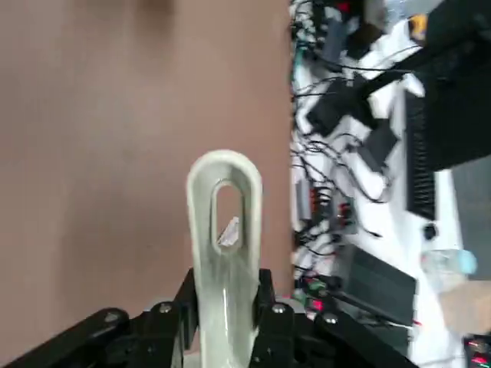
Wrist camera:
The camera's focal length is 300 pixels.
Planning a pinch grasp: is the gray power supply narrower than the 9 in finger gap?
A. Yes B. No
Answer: A. Yes
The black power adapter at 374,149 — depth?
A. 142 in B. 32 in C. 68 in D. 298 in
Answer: B. 32 in
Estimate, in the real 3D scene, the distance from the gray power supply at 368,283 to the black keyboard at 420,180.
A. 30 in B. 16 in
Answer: B. 16 in
